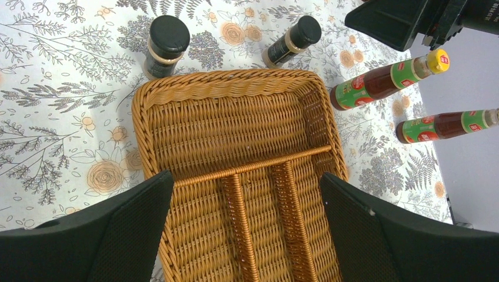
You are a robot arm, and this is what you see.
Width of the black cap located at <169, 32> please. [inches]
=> ~1.5 inches
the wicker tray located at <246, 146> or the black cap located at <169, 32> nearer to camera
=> the black cap
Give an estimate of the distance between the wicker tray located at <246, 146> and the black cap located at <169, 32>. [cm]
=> ~19.5 centimetres
